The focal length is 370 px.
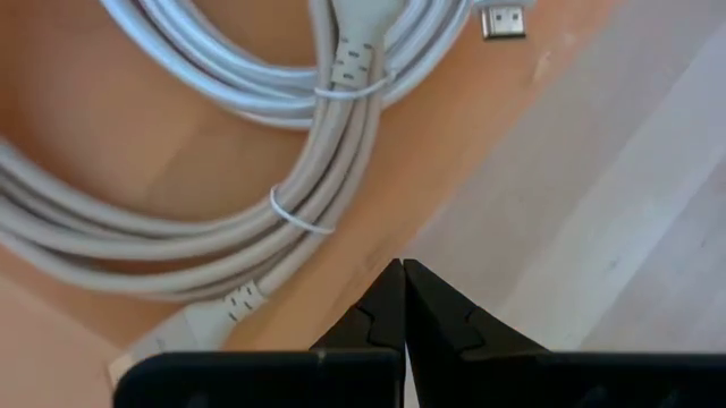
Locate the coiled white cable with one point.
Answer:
[285, 149]

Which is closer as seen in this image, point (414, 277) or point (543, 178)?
point (414, 277)

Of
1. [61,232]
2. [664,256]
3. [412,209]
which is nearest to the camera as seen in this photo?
[61,232]

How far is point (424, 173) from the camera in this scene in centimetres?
14.8

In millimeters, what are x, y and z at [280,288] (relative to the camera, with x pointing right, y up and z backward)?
(-32, -31, -140)

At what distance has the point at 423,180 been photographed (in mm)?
148

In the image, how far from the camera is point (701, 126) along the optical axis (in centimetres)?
17.0

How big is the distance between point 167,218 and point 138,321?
39 millimetres

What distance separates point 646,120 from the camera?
16.4cm

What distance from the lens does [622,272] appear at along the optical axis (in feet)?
0.556

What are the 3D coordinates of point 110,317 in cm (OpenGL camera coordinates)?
(-9.2, -4.0, -13.1)

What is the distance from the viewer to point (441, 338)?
66mm

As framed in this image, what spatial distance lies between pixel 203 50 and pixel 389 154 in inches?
2.86

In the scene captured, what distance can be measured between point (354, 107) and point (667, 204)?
0.157 m

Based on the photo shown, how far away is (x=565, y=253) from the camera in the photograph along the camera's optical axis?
163 millimetres

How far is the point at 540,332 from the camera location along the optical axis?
165mm

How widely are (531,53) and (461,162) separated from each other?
5.4cm

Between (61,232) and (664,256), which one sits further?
(664,256)
